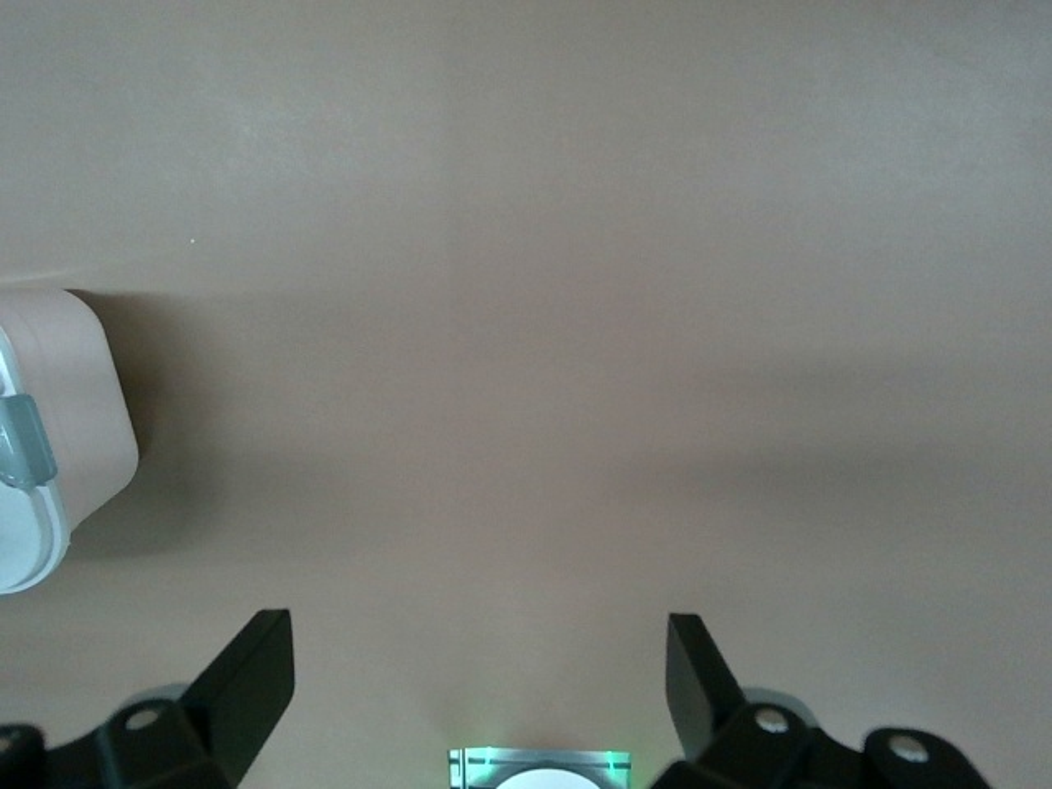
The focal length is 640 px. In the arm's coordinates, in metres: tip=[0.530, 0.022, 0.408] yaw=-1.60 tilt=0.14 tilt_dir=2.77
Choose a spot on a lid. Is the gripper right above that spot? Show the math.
Lid: at (35, 530)
Going straight down, the gripper lands at: (534, 352)
Gap right in the picture: about -0.353 m
Gap up in the picture: about -0.099 m
Picture right, in the arm's axes = (cos(yaw), sin(yaw)) = (cos(-1.60), sin(-1.60)) = (-0.029, -1.000)
Picture up, in the arm's axes = (-sin(yaw), cos(yaw)) = (1.000, -0.029)
Move = gap right * picture right + gap up * picture up = -0.353 * (-0.029, -1.000) + (-0.099) * (1.000, -0.029) = (-0.089, 0.356) m
Target = tip + move = (0.530, 0.022) + (-0.089, 0.356) = (0.441, 0.378) m
Length of the move = sqrt((-0.089)^2 + 0.356^2) = 0.367 m
Lined up (within 0.02 m)? 0.367 >= 0.02, so no
